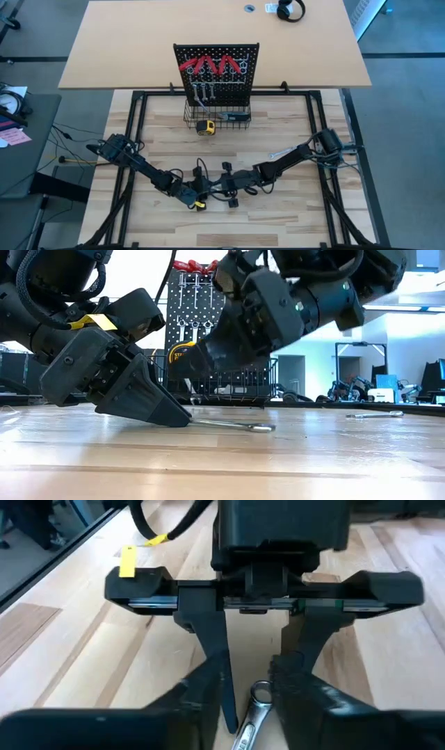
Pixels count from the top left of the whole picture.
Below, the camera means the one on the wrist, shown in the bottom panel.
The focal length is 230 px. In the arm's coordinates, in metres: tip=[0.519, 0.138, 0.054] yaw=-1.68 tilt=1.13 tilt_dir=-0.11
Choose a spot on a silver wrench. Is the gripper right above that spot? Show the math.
Silver wrench: pixel (252, 707)
Going straight down, the gripper lands at: (240, 713)
Error right in the image ≈ 0.008 m
Error up in the image ≈ 0.003 m
Image right, in the arm's axes = (cos(yaw), sin(yaw)) = (cos(-1.68), sin(-1.68)) = (-0.109, -0.994)
Image up, in the arm's axes = (-sin(yaw), cos(yaw)) = (0.994, -0.109)
Move = error right × image right + error up × image up = 0.008 × (-0.109, -0.994) + 0.003 × (0.994, -0.109) = (0.002, -0.008) m
New position = tip + move = (0.519, 0.138) + (0.002, -0.008) = (0.521, 0.130) m
Distance to move = √(0.002² + (-0.008)²) = 0.008 m
Lined up (within 0.02 m)? 0.008 < 0.02, so yes
